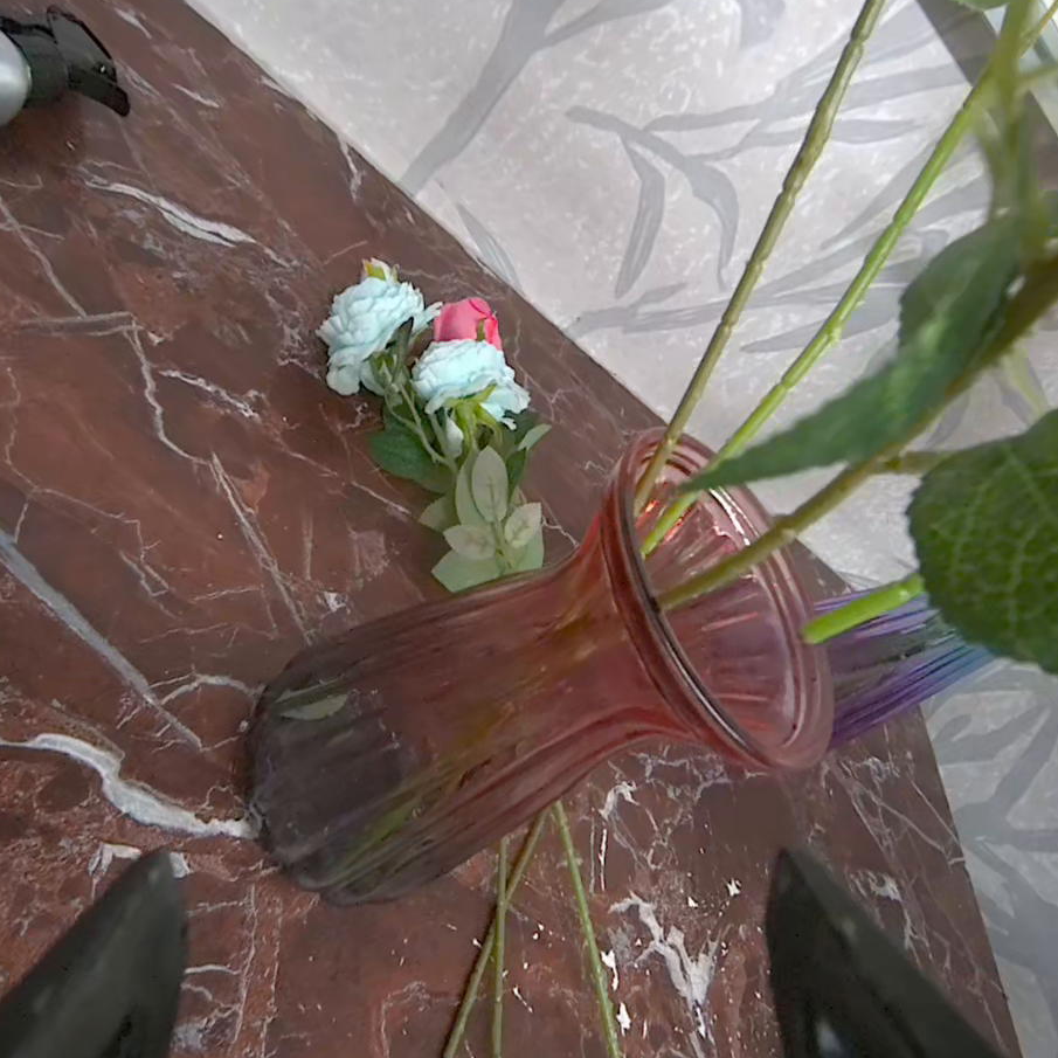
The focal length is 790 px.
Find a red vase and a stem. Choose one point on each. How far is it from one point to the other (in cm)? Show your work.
Red vase: pixel (442, 717), depth ≈ 26.6 cm
Stem: pixel (574, 863), depth ≈ 43.5 cm
Difference across the image ≈ 14.5 cm
Depth difference = 43.5 - 26.6 = 16.9 cm
Distance = sqrt(difference across the image^2 + depth difference^2) = sqrt(14.5^2 + 16.9^2) = 22.3 cm
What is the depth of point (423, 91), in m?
0.634
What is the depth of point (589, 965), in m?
0.409
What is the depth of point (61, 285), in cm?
38.4
